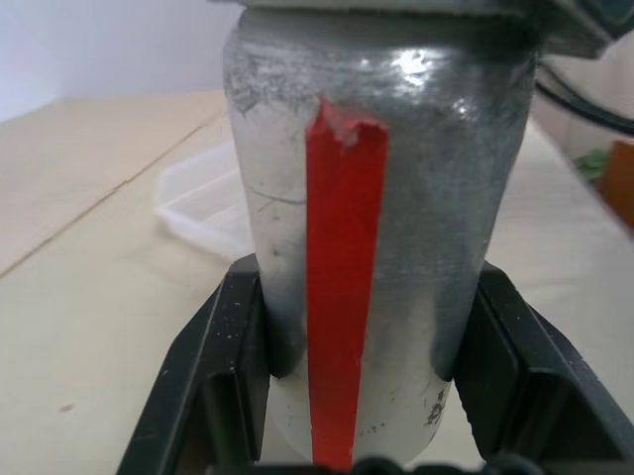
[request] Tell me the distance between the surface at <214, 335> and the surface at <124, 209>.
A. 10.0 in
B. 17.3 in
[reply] A
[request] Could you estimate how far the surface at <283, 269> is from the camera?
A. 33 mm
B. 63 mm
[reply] B
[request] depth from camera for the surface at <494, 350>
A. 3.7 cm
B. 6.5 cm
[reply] B
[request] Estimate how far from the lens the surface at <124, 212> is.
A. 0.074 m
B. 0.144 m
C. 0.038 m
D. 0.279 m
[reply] D
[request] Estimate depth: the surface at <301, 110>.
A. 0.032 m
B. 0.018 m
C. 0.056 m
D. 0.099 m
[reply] C
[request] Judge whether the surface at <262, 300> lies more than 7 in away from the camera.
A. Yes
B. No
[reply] B
